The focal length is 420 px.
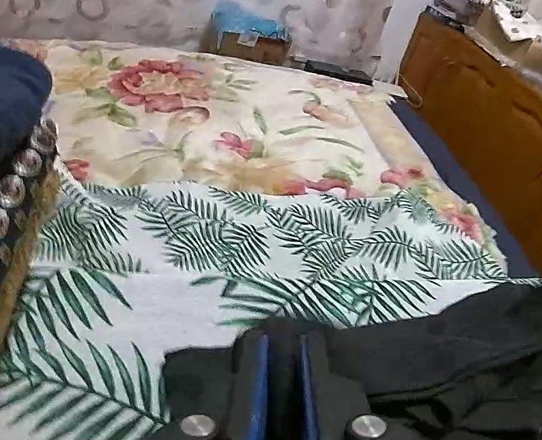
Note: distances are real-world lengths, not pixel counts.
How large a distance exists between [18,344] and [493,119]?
1696mm

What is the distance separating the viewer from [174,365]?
0.18m

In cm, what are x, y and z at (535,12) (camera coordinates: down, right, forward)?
(-99.3, 122.6, 150.7)

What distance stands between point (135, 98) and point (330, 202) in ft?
1.67

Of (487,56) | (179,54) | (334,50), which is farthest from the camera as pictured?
(334,50)

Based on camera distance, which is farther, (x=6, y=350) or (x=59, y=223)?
(x=59, y=223)

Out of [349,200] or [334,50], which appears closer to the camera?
[349,200]

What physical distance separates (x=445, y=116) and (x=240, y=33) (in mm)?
964

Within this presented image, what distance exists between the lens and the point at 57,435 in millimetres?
141

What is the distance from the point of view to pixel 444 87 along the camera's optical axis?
1744 mm

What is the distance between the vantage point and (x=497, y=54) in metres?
1.43

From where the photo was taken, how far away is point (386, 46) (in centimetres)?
194.7

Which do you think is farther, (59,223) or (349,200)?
(349,200)

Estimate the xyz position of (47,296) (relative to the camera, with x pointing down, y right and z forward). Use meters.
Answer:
(0.038, -0.114, 0.190)

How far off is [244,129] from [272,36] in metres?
0.94

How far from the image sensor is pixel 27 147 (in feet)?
0.53

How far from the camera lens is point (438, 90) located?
5.851 feet

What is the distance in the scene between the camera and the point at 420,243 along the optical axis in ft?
2.06

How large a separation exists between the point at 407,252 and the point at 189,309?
474 millimetres

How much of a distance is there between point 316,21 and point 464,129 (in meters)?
0.83

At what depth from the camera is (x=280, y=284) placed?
24.6cm

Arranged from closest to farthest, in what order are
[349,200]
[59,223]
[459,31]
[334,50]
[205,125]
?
[59,223] < [349,200] < [205,125] < [459,31] < [334,50]

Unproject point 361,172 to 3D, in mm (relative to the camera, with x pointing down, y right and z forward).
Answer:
(-106, 199, 911)
